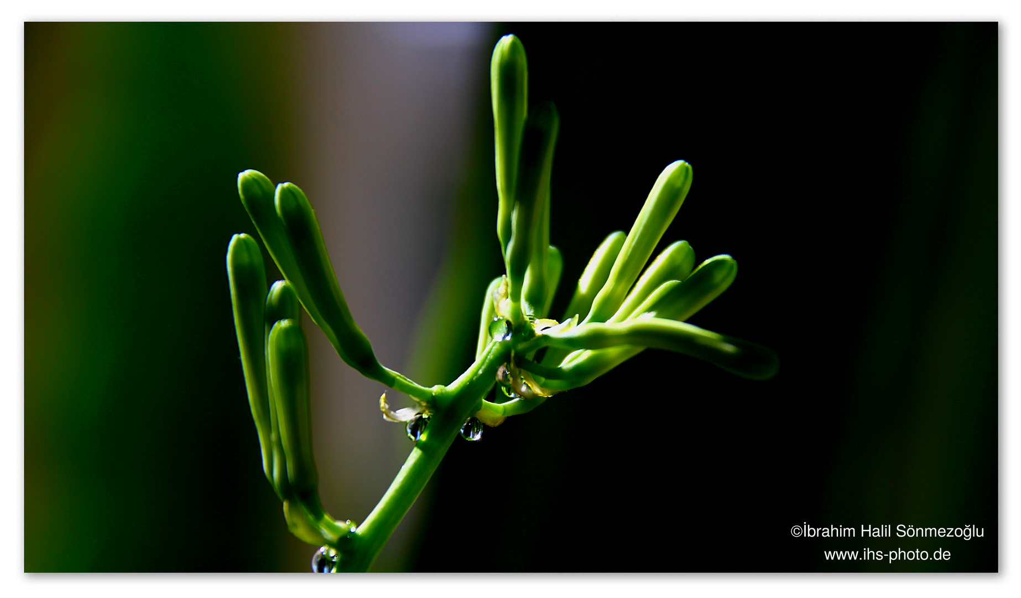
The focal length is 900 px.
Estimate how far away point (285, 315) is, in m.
0.072
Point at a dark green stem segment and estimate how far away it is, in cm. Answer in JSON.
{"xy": [425, 457], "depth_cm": 7.0}
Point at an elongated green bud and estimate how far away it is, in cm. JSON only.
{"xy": [251, 333], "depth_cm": 7.4}
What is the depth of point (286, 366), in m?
0.070
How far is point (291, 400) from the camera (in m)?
0.070
